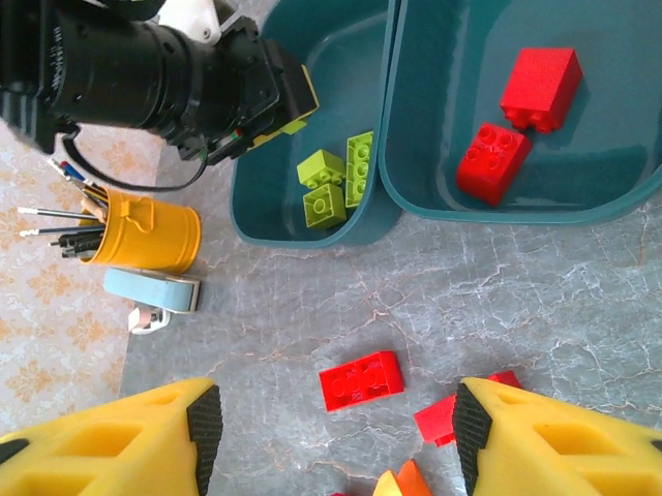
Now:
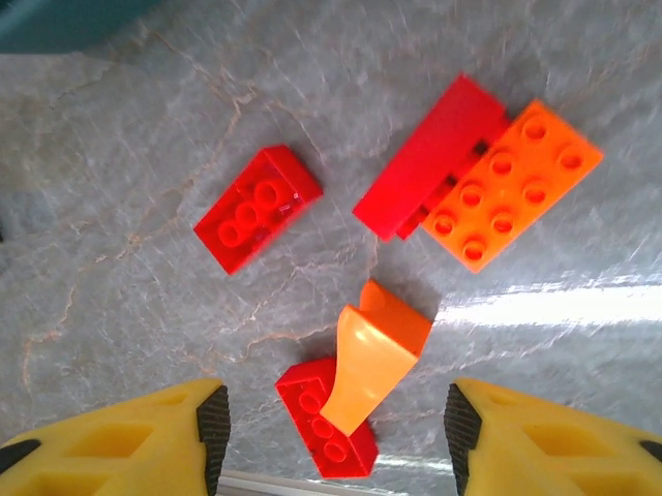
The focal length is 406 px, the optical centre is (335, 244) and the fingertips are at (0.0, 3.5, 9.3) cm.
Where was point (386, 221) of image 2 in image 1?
[430, 431]
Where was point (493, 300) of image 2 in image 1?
out of view
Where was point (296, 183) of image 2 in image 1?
[389, 379]
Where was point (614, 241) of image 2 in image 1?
out of view
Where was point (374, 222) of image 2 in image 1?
[424, 427]
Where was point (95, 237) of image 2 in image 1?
[253, 339]
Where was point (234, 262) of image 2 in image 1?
[332, 405]
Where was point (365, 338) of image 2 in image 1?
out of view
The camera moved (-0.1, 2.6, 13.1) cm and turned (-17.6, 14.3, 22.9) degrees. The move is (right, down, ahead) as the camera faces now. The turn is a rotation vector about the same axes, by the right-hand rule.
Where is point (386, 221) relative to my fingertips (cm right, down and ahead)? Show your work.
In image 1: (430, 431)
Lens distortion: small
Corrected for the turn = (430, 431) rotated by (17.6, -14.3, -22.9) degrees = (360, 267)
Disparity in y = 267 − 221 = 46 px
Pixels from centre = 267 − 244 = 23 px
Depth = (focal length × move down − pixels from centre × move ahead) ÷ disparity = (406 × 2.6 − 23 × 13.1) ÷ 46 = (1055.6 − 301.3) ÷ 46 = 754.3 ÷ 46 = 16.4 cm
Right of the camera = (x − centre x) × depth ÷ focal length = (386 − 335) × 16.4 ÷ 406 = 2.1 cm
Down from the camera = (y − centre y) × depth ÷ focal length = (221 − 244) × 16.4 ÷ 406 = -0.9 cm
Offset = (right, down, depth) − fingertips = (2.1, -0.9, 16.4) − (0.0, 3.5, 9.3) = (2.1, -4.4, 7.1) cm
Would the fingertips close on that exact spot? no
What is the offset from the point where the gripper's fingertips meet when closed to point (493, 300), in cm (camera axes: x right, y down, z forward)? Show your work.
In image 1: out of view, so can't triangulate
Estimated depth ≈ 18.0 cm
Right of the camera = (x − centre x) × depth ÷ focal length = (493 − 335) × 18.0 ÷ 406 = 7.0 cm
Down from the camera = (y − centre y) × depth ÷ focal length = (300 − 244) × 18.0 ÷ 406 = 2.5 cm
Offset = (right, down, depth) − fingertips = (7.0, 2.5, 18.0) − (0.0, 3.5, 9.3) = (7.0, -1.0, 8.7) cm
Would the fingertips close on that exact spot? no
